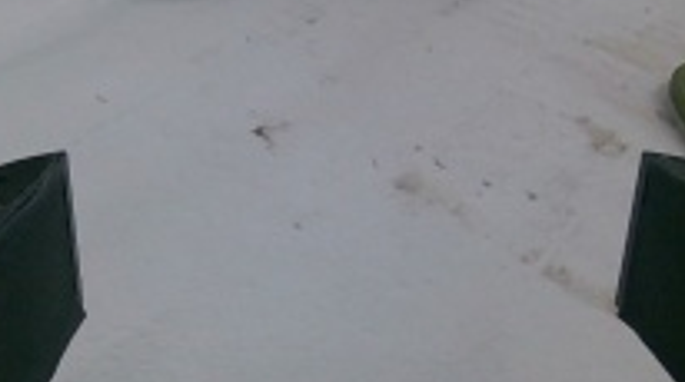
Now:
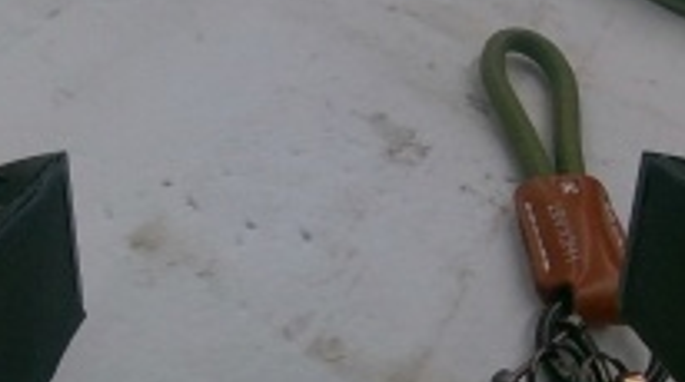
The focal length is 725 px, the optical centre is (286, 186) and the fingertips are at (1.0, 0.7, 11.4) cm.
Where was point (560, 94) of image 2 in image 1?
out of view
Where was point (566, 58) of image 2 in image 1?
out of view
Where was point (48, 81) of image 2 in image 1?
[314, 68]
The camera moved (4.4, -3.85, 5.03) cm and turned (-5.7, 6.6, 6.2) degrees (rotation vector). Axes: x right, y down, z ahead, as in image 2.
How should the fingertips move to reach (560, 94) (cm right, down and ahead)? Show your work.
Match in image 1: out of view, so can't triangulate
Depth by eye ~ 21.2 cm
Right of the camera = (x - centre x) * depth / focal length = (560 - 286) * 21.2 / 725 = 8.0 cm
Down from the camera = (y - centre y) * depth / focal length = (94 - 186) * 21.2 / 725 = -2.7 cm
Offset = (right, down, depth) - fingertips = (8.0, -2.7, 21.2) - (1.0, 0.7, 11.4) = (7.0, -3.4, 9.8) cm
Between the fingers? no
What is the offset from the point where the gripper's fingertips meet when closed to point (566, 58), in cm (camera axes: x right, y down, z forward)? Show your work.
Match in image 1: out of view, so can't triangulate
Depth by eye ~ 23.6 cm
Right of the camera = (x - centre x) * depth / focal length = (566 - 286) * 23.6 / 725 = 9.1 cm
Down from the camera = (y - centre y) * depth / focal length = (58 - 186) * 23.6 / 725 = -4.2 cm
Offset = (right, down, depth) - fingertips = (9.1, -4.2, 23.6) - (1.0, 0.7, 11.4) = (8.1, -4.9, 12.2) cm
Between the fingers? no
